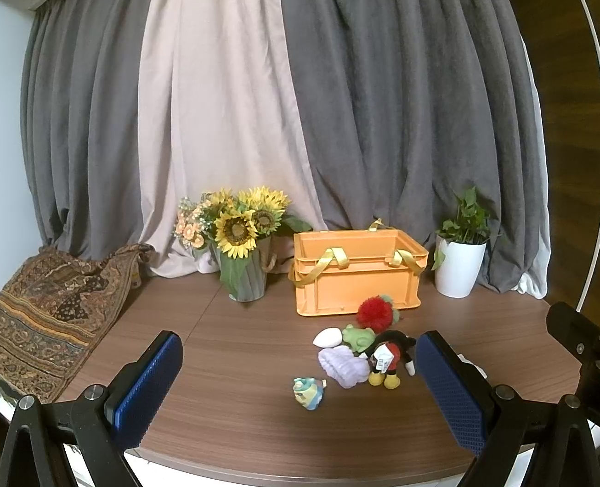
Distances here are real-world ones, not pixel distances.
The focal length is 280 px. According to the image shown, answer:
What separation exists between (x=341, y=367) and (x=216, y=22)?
85.6 cm

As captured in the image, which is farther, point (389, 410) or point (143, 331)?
point (143, 331)

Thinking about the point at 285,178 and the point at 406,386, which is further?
the point at 285,178

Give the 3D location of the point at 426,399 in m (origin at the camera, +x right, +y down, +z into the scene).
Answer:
(0.200, 0.245, 0.364)

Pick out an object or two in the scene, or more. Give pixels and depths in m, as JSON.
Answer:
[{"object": "orange crate", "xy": [355, 277], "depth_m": 0.586}]

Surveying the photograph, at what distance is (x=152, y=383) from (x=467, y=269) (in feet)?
2.334

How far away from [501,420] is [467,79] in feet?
2.549

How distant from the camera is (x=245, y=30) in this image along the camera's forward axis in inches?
22.68

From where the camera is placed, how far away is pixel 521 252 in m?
0.586

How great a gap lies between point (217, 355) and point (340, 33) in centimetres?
79.1

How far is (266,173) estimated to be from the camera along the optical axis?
73.7cm

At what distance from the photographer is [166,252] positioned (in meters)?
0.839

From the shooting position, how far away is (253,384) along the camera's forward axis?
42.0 centimetres

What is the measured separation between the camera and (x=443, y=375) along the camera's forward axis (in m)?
0.081

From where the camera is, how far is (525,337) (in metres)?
0.457

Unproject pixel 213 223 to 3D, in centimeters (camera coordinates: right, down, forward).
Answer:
(-17.3, -4.0, 55.0)

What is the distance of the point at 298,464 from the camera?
0.920 ft
